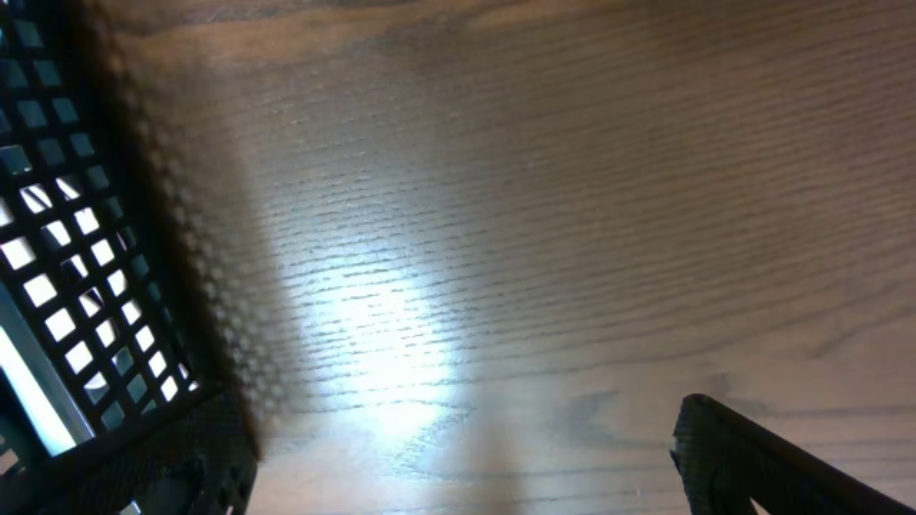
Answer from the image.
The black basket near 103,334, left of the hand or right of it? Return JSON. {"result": "left"}
